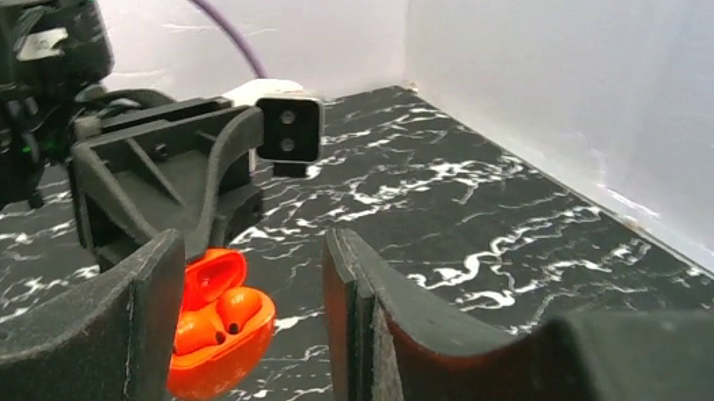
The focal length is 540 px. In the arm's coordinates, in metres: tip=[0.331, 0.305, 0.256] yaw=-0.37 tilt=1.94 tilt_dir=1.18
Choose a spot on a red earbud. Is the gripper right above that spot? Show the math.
Red earbud: at (241, 302)
Spot straight below the gripper: below the picture
Gap right in the picture ≈ -0.007 m
Gap up in the picture ≈ 0.028 m
Picture right, in the arm's axes = (cos(yaw), sin(yaw)) = (cos(-0.37), sin(-0.37)) = (0.932, -0.362)
Picture up, in the arm's axes = (-sin(yaw), cos(yaw)) = (0.362, 0.932)
Move = gap right * picture right + gap up * picture up = -0.007 * (0.932, -0.362) + 0.028 * (0.362, 0.932) = (0.004, 0.029) m
New position = tip + move = (0.331, 0.305) + (0.004, 0.029) = (0.335, 0.334) m
Distance to move = sqrt(0.004^2 + 0.029^2) = 0.029 m
Lined up (within 0.02 m)? 0.029 >= 0.02, so no
